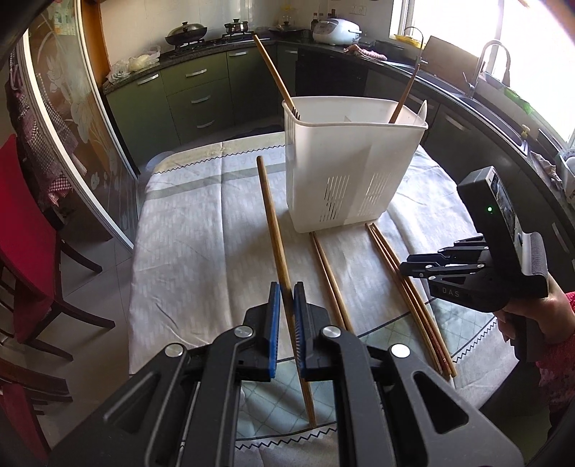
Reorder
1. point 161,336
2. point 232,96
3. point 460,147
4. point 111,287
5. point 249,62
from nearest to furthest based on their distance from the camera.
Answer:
1. point 161,336
2. point 460,147
3. point 111,287
4. point 249,62
5. point 232,96

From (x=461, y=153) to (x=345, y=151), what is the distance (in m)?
0.804

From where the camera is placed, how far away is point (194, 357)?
0.069 metres

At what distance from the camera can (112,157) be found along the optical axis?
948 millimetres

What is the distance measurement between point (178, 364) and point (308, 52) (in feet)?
4.992

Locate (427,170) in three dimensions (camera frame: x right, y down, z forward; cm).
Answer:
(29.0, -13.3, 37.3)

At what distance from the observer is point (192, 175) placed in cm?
35.7

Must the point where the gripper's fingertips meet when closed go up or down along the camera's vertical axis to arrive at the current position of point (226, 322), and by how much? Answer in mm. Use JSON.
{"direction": "down", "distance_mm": 59}

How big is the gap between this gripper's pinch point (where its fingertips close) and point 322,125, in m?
0.125

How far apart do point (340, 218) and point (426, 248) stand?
0.140 meters

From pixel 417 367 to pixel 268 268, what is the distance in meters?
0.214

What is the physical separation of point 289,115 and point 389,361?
0.182m

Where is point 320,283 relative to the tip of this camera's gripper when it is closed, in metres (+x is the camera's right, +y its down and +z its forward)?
(0.040, 0.021, 0.118)

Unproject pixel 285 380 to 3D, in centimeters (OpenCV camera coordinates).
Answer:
(0.0, 14.5, 18.8)

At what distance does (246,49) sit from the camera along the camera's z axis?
1132 millimetres

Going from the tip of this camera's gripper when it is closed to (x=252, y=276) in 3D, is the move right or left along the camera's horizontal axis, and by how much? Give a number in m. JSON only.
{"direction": "left", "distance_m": 0.038}

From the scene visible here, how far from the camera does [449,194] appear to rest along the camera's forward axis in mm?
340

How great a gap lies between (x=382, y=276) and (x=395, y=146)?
15.4 cm

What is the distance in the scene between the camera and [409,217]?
0.304m

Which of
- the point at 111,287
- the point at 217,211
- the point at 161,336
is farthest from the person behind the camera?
the point at 111,287

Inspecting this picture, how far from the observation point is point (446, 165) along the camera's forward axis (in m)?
0.709

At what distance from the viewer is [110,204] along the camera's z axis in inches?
30.31

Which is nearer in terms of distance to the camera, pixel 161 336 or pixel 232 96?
pixel 161 336

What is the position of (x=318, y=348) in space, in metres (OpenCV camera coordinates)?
(0.013, 0.044, 0.077)

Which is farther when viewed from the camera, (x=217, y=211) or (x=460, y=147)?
(x=460, y=147)

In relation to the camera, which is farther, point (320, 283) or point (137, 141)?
point (137, 141)

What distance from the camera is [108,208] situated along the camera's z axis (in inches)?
28.67
